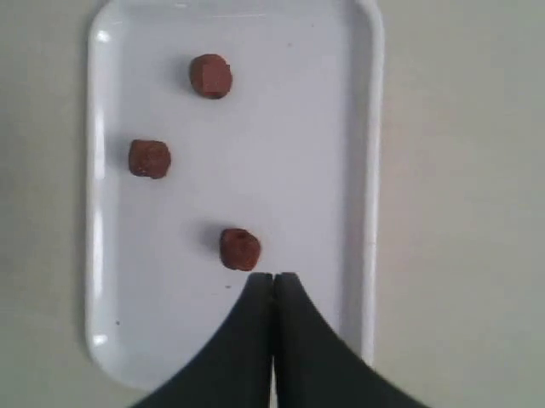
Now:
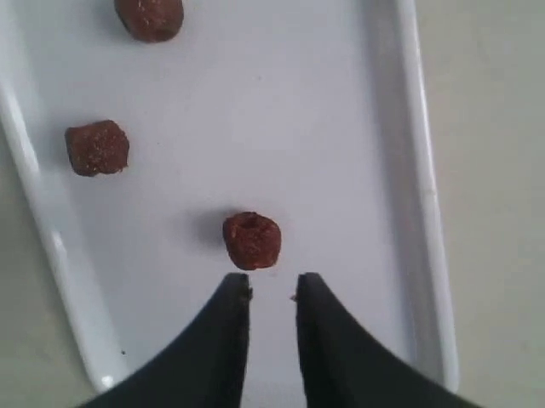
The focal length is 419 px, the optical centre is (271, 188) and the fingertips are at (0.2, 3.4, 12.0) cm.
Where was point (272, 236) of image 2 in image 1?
[254, 248]
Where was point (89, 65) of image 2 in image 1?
[160, 102]
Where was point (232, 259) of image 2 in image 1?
[221, 259]
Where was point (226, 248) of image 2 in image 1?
[219, 250]
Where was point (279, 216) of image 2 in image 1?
[261, 235]
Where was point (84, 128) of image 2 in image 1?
[145, 142]
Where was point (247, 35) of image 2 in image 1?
[269, 106]
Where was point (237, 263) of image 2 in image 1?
[224, 262]
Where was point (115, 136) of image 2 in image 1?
[163, 153]
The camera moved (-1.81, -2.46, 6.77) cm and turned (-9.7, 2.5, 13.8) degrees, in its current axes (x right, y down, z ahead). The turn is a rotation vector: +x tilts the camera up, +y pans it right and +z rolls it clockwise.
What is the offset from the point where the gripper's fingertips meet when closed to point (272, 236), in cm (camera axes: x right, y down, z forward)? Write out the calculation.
Same point in image 1: (254, 248)
Lens distortion: small
Without the rotation = (254, 248) rotated by (9.7, -2.5, -13.8) degrees = (242, 182)
Shift in y = 182 - 236 = -54 px
Pixels from centre = 182 - 188 = -6 px
Depth = (focal length · move down - pixels from centre · move ahead) / shift = (419 · (-2.46) - (-6) · 6.77) / (-54) = (-1030.74 - (-40.62)) / (-54) = -990.12 / (-54) = 18.3 cm
Right of the camera = (x - centre x) · depth / focal length = (272 - 271) · 18.3 / 419 = 0.0 cm
Down from the camera = (y - centre y) · depth / focal length = (236 - 188) · 18.3 / 419 = 2.1 cm
From the fingertips = (right, down, depth) - fingertips = (0.0, 2.1, 18.3) - (0.2, 3.4, 12.0) = (-0.2, -1.3, 6.3) cm
Would closing now pinch that exact spot? no
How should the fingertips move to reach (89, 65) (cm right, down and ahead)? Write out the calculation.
Same point in image 1: (160, 102)
Lens distortion: small
Without the rotation = (160, 102) rotated by (9.7, -2.5, -13.8) degrees = (107, 57)
Shift in x = 107 - 89 = 18 px
Pixels from centre = 107 - 271 = -164 px
Depth = (focal length · move right - pixels from centre · move ahead) / shift = (419 · (-1.81) - (-164) · 6.77) / 18 = (-758.39 - (-1110.28)) / 18 = 351.89 / 18 = 19.5 cm
Right of the camera = (x - centre x) · depth / focal length = (89 - 271) · 19.5 / 419 = -8.5 cm
Down from the camera = (y - centre y) · depth / focal length = (65 - 188) · 19.5 / 419 = -5.7 cm
From the fingertips = (right, down, depth) - fingertips = (-8.5, -5.7, 19.5) - (0.2, 3.4, 12.0) = (-8.7, -9.1, 7.5) cm
Would closing now pinch that exact spot? no
